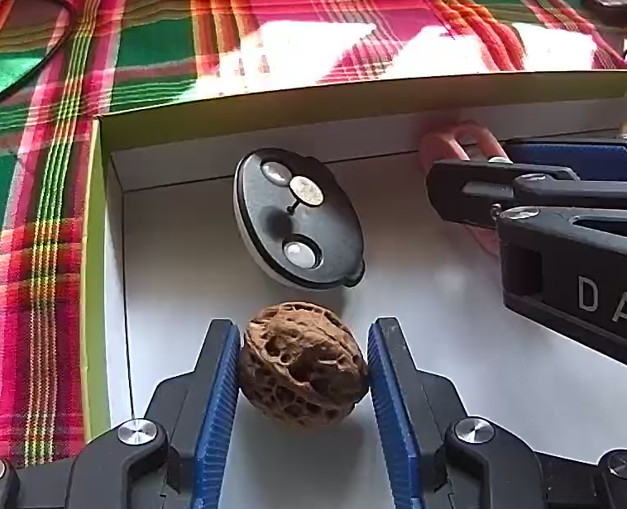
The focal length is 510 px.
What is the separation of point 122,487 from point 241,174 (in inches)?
3.57

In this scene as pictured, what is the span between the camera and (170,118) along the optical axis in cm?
14.2

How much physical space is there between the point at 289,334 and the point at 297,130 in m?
0.072

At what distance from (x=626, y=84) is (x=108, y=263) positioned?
0.667 ft

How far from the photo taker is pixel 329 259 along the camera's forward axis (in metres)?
0.139

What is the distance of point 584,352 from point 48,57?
0.251 meters

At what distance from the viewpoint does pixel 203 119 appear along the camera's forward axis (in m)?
0.145

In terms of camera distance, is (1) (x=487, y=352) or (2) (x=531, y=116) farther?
(2) (x=531, y=116)

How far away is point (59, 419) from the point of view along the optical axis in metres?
0.124

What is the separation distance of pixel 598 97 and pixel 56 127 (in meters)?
0.220

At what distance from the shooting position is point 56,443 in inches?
4.70

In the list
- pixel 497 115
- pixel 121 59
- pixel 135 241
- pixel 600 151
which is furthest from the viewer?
pixel 121 59

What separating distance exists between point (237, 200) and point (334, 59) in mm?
108

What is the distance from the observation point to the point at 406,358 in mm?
103

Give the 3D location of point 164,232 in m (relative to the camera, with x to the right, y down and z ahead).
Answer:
(-0.047, -0.006, 0.155)

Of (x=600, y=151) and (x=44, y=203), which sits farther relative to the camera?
(x=44, y=203)

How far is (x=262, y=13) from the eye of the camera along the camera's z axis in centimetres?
23.0

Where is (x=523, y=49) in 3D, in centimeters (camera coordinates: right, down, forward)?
(10.7, -10.2, 22.7)

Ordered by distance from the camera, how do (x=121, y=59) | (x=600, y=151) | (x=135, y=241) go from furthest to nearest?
1. (x=121, y=59)
2. (x=135, y=241)
3. (x=600, y=151)

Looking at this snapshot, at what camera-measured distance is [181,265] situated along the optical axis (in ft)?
0.492

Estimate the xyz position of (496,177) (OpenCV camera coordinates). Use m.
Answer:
(0.048, -0.020, 0.127)

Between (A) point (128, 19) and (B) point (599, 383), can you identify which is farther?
(A) point (128, 19)

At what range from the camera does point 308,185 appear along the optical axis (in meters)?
0.142
